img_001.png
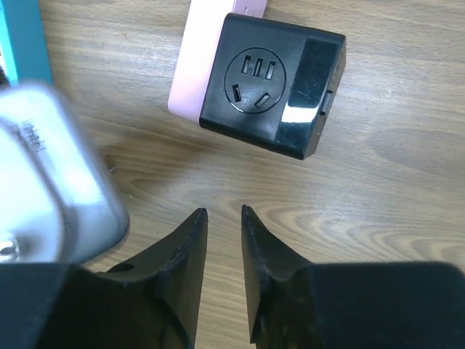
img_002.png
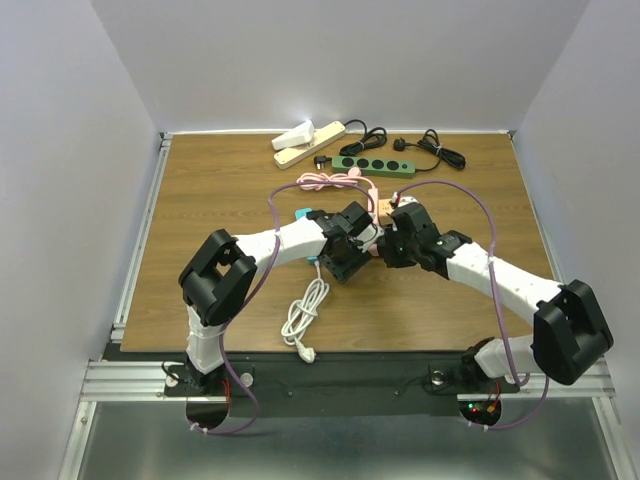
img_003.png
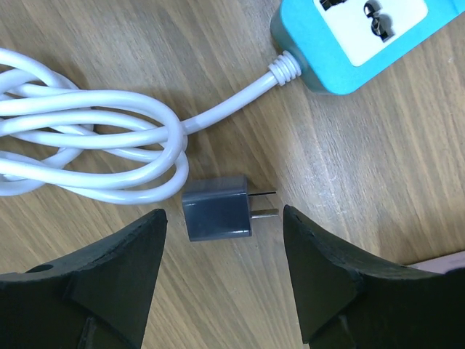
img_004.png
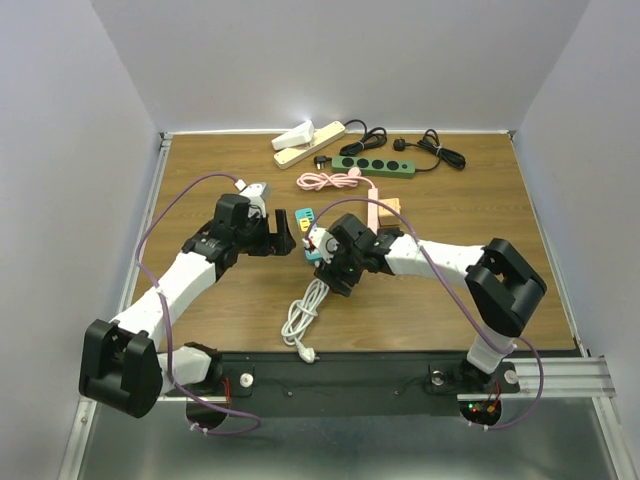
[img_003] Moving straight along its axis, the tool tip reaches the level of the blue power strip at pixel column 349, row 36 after 3.5 cm.
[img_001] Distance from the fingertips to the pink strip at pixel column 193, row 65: 8.2 cm.
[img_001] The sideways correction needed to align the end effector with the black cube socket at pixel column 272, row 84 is 2.4 cm to the right.
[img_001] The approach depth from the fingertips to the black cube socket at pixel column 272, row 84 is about 4.0 cm.
